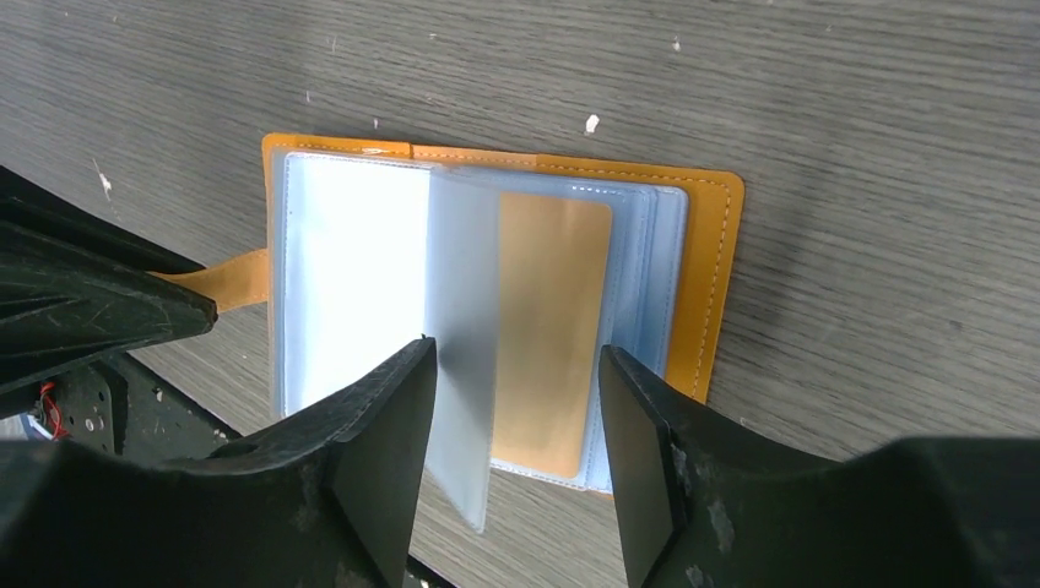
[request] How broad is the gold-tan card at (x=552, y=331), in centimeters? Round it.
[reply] 3
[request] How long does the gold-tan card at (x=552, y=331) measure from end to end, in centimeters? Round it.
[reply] 8
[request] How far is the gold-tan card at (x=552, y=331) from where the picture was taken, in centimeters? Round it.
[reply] 15
